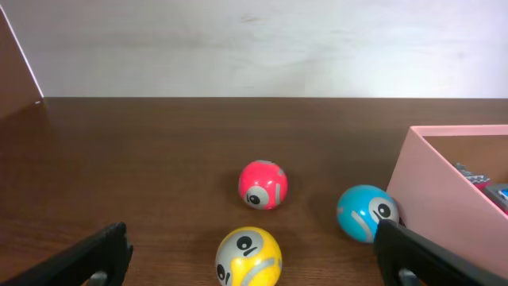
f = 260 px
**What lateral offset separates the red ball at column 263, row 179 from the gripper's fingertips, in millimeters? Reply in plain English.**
The TCP must translate sideways to align with the red ball at column 263, row 179, by 10 millimeters right.

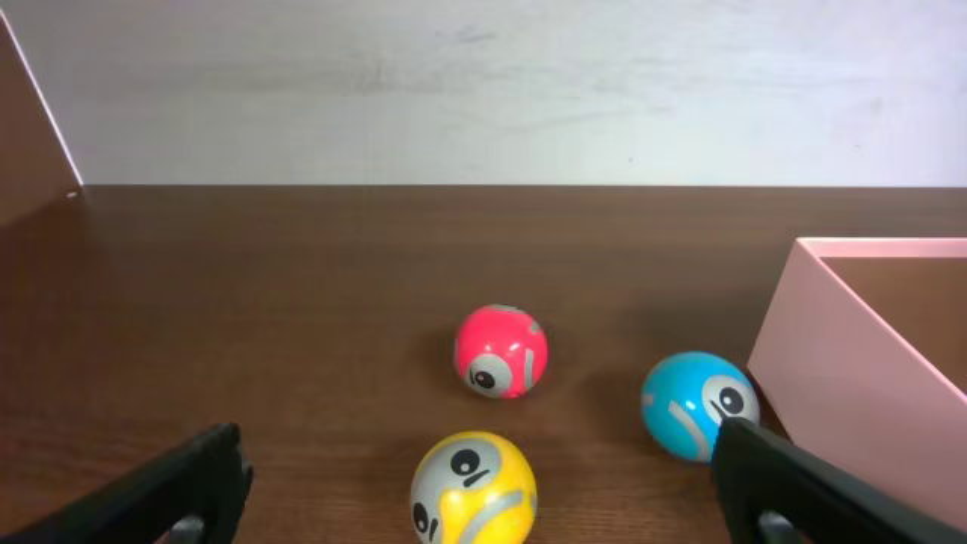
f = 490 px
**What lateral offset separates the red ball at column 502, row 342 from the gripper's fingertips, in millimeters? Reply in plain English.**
The TCP must translate sideways to align with the red ball at column 502, row 342, by 10 millimeters right.

